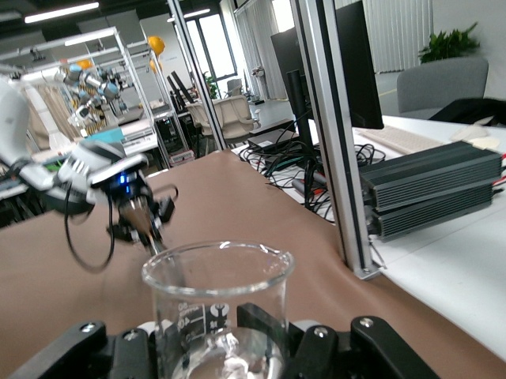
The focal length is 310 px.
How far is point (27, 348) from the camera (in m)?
0.60
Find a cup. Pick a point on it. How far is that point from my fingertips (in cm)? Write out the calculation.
Where the fingertips would meet: at (234, 302), depth ≈ 16.4 cm
Cup: at (222, 327), depth ≈ 9.6 cm
Ahead = object depth − fingertip depth = 9.6 − 16.4 = -6.8 cm
Right of the fingertips ≈ 0.1 cm
Down from the fingertips ≈ -1.7 cm
Distance = √(ahead² + right² + down²) = √((-6.8)² + 0.1² + (-1.7)²) = 7.0 cm
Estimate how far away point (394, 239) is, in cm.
61.2
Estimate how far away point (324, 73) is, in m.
0.40
